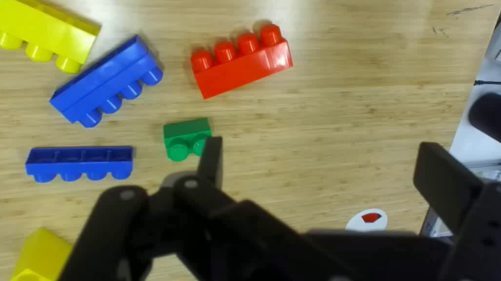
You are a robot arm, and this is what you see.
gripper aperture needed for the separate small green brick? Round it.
0.06 meters.
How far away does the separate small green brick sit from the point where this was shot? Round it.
0.48 meters.
